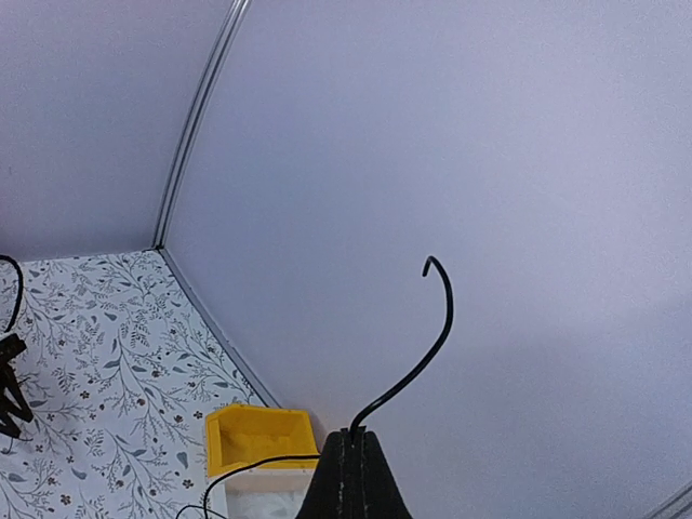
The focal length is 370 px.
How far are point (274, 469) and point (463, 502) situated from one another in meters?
0.307

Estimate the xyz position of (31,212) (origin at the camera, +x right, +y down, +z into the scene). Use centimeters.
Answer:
(-73.7, -10.4, 63.8)

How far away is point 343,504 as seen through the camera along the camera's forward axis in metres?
0.063

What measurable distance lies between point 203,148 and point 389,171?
1.707 feet

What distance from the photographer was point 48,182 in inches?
25.08

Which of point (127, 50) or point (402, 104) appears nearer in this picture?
point (402, 104)

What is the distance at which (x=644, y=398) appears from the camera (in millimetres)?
329

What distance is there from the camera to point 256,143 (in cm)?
70.1

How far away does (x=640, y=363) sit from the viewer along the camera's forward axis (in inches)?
13.22

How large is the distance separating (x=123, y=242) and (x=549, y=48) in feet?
3.444

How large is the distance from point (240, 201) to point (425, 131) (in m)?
0.421

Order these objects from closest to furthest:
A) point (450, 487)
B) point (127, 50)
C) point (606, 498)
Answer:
point (606, 498)
point (450, 487)
point (127, 50)

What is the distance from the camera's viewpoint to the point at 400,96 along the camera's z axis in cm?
50.7

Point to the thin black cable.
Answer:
[436,349]

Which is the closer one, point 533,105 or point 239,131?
point 533,105

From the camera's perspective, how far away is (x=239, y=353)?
783 millimetres

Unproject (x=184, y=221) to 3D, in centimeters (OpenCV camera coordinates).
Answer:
(-42.2, -9.4, 89.2)

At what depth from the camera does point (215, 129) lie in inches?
31.02
